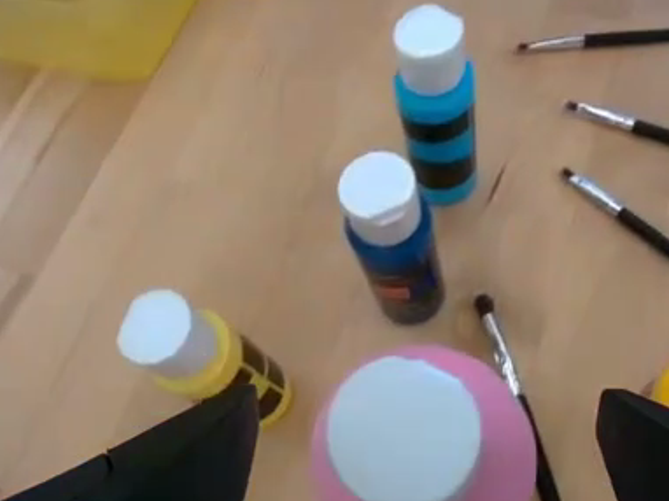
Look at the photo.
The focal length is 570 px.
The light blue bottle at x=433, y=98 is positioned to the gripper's right.
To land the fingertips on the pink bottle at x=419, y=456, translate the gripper 0.1 in left, 0.0 in down and 0.6 in back.
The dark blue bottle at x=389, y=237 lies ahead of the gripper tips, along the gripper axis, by 4.0 in.
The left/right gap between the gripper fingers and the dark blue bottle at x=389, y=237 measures 0.2 in left.
